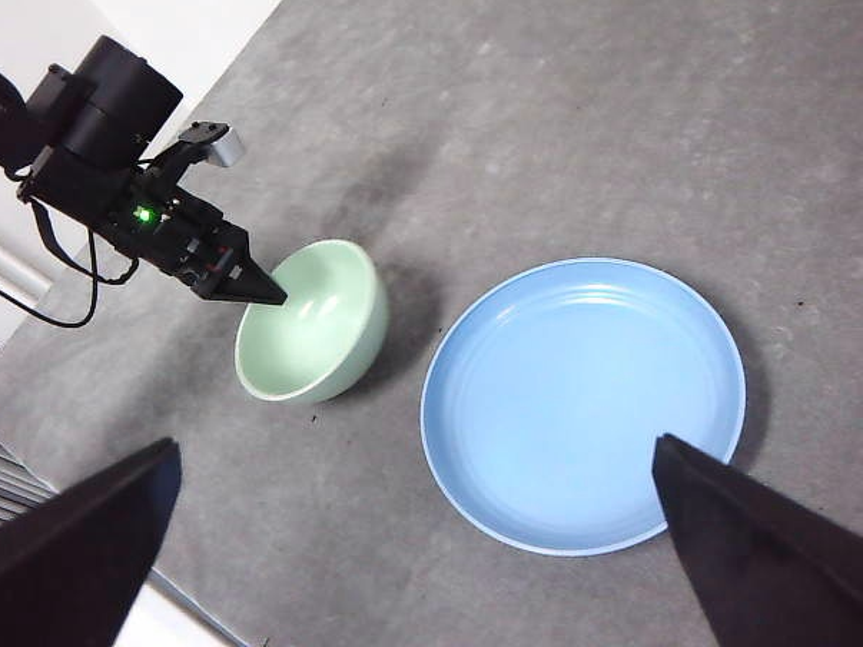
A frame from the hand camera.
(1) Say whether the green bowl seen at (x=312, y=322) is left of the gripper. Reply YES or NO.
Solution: YES.
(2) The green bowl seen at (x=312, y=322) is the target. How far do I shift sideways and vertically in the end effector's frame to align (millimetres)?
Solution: The gripper should go 85 millimetres left and 136 millimetres down.
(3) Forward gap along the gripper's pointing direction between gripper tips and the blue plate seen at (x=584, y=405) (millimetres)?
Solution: Around 254 millimetres forward.
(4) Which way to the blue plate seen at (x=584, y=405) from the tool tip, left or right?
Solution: Right!
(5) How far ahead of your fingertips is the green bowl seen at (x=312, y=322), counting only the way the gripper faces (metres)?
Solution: 0.384 metres.
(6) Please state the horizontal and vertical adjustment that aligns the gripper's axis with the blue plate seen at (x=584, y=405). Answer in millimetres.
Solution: In the end effector's frame, pointing the fingers straight at the blue plate seen at (x=584, y=405) calls for a shift of 106 millimetres right and 138 millimetres down.
